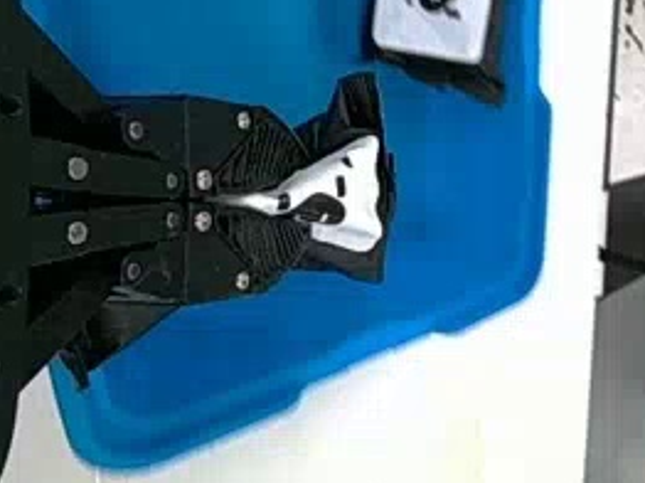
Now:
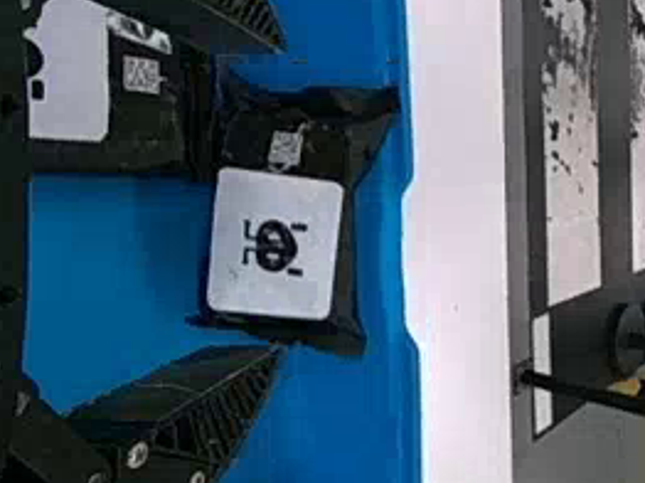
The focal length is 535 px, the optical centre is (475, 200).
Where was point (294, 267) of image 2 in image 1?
[452, 8]
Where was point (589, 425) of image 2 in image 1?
[642, 297]
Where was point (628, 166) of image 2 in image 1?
out of view
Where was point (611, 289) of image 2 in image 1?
out of view
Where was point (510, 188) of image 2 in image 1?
hidden
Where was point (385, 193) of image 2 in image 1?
out of view
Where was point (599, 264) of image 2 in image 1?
out of view
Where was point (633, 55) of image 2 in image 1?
out of view
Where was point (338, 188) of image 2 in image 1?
out of view
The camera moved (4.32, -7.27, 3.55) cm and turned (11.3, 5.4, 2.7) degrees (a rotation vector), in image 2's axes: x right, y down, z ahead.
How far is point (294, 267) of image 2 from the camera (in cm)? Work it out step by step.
Same point in image 1: (452, 8)
Lens distortion: small
With the camera's turn undone = (452, 8) rotated by (-11.3, -5.4, -2.7) degrees = (397, 122)
Shift in y = 122 - 267 = -145 px
Pixels from centre = 122 - 200 = -78 px
Depth = (focal length * move down - pixels from centre * move ahead) / shift = (535 * (-7.27) - (-78) * 3.55) / (-145) = (-3889.45 - (-276.9)) / (-145) = -3612.55 / (-145) = 24.9 cm
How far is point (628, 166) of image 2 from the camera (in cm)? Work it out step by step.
Same point in image 1: out of view, so can't triangulate
Depth by eye: about 242.8 cm
